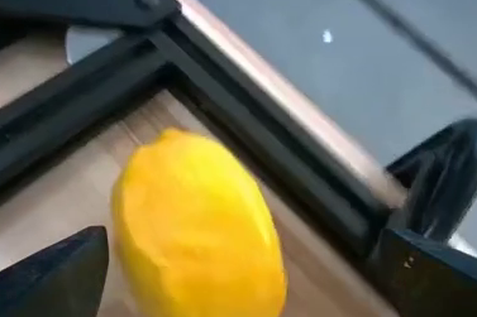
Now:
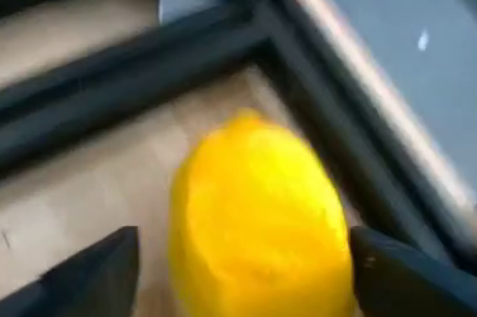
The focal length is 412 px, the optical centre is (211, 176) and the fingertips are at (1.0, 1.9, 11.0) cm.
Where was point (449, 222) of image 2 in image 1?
[357, 187]
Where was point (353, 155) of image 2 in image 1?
[265, 149]
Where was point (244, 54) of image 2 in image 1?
[152, 80]
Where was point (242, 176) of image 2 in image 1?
[166, 177]
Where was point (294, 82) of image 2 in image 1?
[202, 96]
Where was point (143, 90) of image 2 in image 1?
[69, 125]
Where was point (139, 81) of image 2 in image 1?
[62, 119]
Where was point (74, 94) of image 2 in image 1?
[6, 143]
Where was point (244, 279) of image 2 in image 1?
[183, 261]
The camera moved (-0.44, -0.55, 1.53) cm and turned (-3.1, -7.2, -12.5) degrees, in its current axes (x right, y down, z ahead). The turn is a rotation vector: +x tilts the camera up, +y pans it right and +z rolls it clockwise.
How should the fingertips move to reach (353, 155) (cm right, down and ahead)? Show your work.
Same point in image 1: (265, 149)
Lens distortion: small
Corrected for the turn = (265, 149) rotated by (3.1, 7.2, 12.5) degrees = (326, 144)
Shift in x = 326 - 353 = -27 px
Pixels from centre = 326 - 211 = 115 px
Depth = (focal length × move right - pixels from centre × move ahead) / shift = (412 × (-0.44) - 115 × 1.53) / (-27) = (-181.28 - 175.95) / (-27) = -357.23 / (-27) = 13.2 cm
Right of the camera = (x - centre x) × depth / focal length = (353 - 211) × 13.2 / 412 = 4.5 cm
Down from the camera = (y - centre y) × depth / focal length = (155 - 176) × 13.2 / 412 = -0.7 cm
Offset = (right, down, depth) - fingertips = (4.5, -0.7, 13.2) - (1.0, 1.9, 11.0) = (3.5, -2.6, 2.2) cm
Would closing now pinch that exact spot? no
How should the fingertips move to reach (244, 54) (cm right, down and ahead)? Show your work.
Same point in image 1: (152, 80)
Lens distortion: small, but the parallax is too slight for a reliable depth
Estimated depth ≈ 13.8 cm
Right of the camera = (x - centre x) × depth / focal length = (244 - 211) × 13.8 / 412 = 1.1 cm
Down from the camera = (y - centre y) × depth / focal length = (54 - 176) × 13.8 / 412 = -4.1 cm
Offset = (right, down, depth) - fingertips = (1.1, -4.1, 13.8) - (1.0, 1.9, 11.0) = (0.1, -6.0, 2.8) cm
Would closing now pinch that exact spot? no
